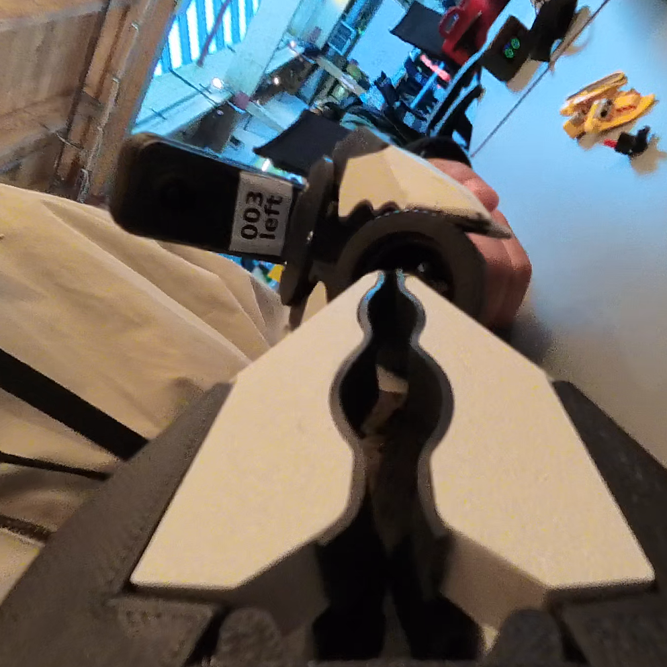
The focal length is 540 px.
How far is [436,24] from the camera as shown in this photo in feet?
10.113

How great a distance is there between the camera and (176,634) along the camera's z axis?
0.062 metres

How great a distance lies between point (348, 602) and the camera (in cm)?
24.6

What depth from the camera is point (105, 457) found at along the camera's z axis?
0.305 meters

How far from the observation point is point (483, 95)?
3.205 ft

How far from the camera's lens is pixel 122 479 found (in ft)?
0.268

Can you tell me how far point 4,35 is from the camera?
432.8cm

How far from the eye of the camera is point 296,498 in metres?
0.076

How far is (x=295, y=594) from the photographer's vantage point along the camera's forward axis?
0.069m
